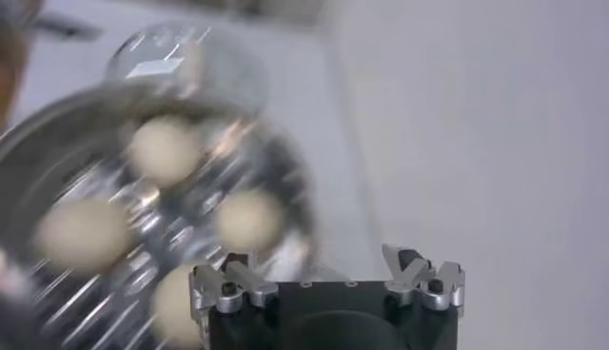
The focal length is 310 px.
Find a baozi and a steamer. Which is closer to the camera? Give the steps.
Baozi: pixel (164, 149), depth ≈ 35.1 cm
Steamer: pixel (38, 124), depth ≈ 28.8 cm
Comparison: 28.8 < 35.1
Answer: steamer
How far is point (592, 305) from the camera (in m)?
0.286
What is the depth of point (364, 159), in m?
0.638
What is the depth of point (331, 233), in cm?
57.8
